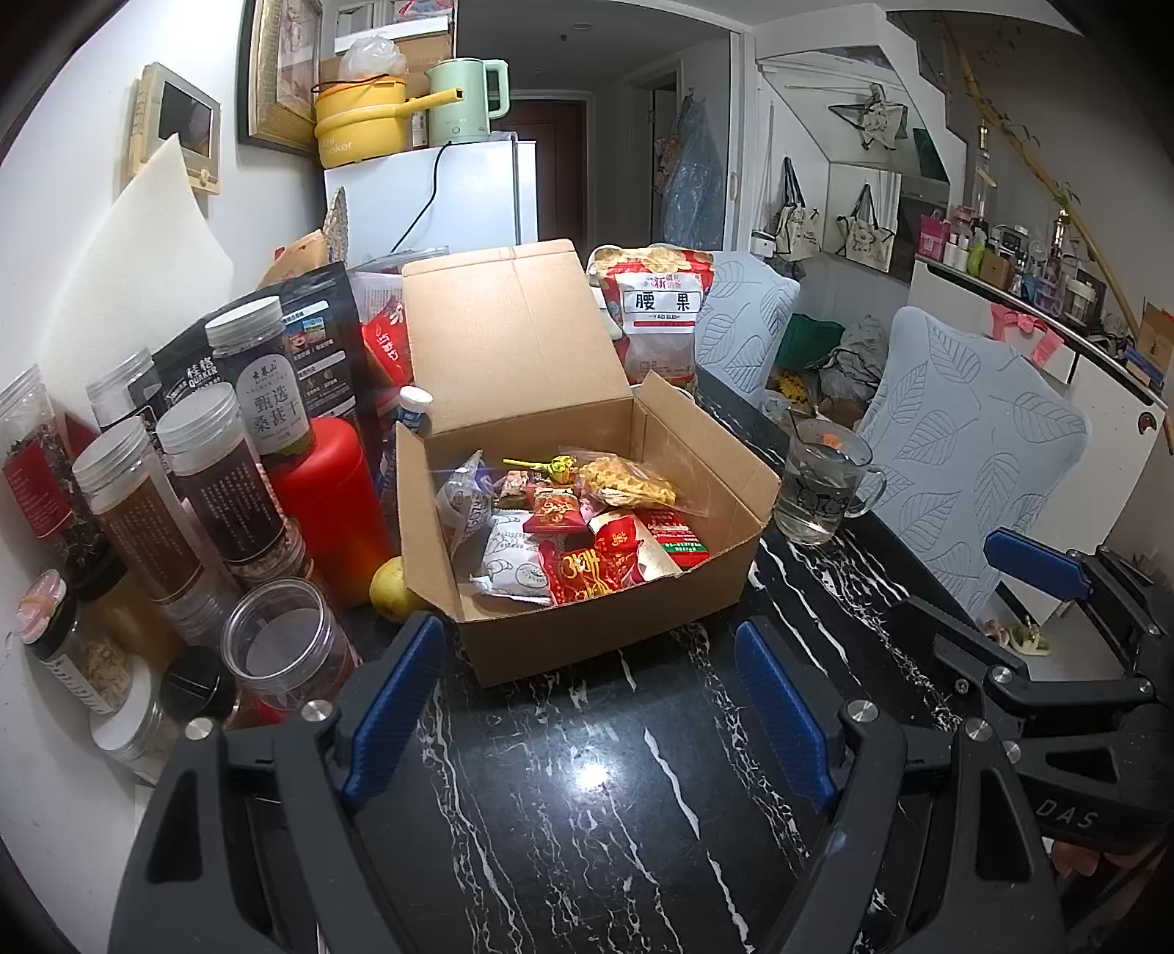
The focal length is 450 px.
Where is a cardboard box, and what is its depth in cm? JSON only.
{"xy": [511, 346], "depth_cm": 47.8}
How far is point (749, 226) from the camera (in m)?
1.735
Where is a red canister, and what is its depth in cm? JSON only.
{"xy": [328, 492], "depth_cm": 30.0}
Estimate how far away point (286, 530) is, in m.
0.260
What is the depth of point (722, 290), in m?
0.823
